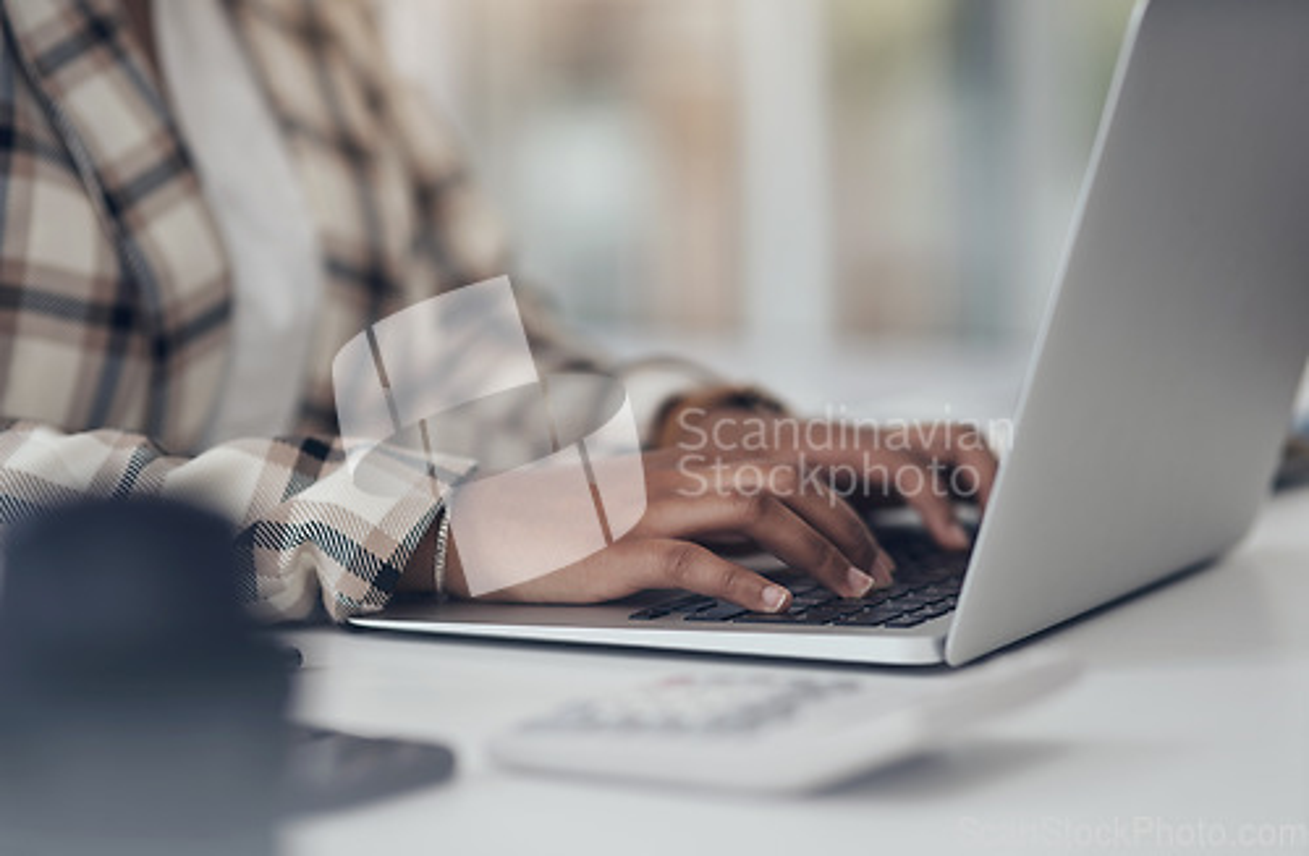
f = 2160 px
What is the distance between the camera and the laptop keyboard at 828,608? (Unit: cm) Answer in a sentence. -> The image puts the laptop keyboard at 828,608 at a depth of 79.2 cm.
